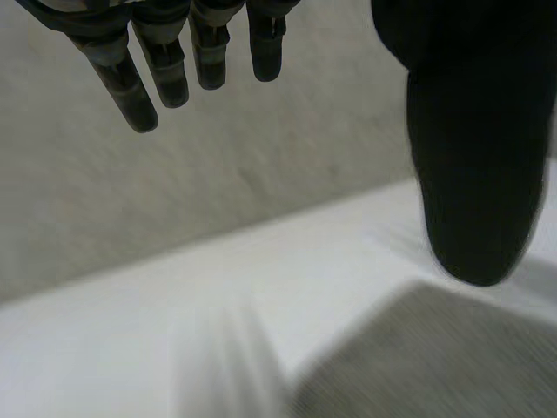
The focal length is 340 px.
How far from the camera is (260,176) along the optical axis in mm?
730

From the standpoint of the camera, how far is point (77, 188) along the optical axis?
611mm

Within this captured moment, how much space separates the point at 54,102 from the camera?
0.556 metres

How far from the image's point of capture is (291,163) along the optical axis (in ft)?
2.445

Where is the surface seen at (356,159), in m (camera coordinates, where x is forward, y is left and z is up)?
(0.801, -0.181, 0.122)

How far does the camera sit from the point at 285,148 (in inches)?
28.70

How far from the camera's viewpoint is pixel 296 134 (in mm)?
727

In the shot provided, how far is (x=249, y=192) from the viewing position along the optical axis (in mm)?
734

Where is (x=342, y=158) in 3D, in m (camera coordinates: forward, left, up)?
(0.787, -0.145, 0.124)

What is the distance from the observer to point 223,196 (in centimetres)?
71.5

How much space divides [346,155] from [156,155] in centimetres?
41.5

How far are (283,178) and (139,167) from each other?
0.293 meters

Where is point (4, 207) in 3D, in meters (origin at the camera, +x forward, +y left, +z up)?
(0.577, 0.468, 0.007)

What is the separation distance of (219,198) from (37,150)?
1.070 feet

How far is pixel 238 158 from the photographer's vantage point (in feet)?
2.296

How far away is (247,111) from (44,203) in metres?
0.404
